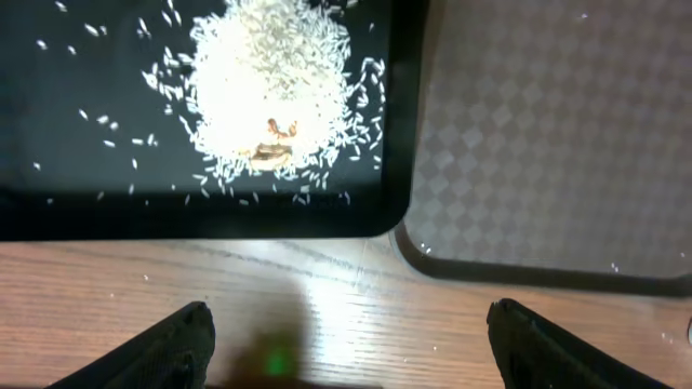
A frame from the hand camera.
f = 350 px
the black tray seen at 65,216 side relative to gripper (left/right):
left
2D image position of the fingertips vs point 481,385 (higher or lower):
higher
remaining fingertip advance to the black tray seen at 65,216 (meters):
0.12
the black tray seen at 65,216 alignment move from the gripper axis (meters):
0.18 to the left, 0.04 down
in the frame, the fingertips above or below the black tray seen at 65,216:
below
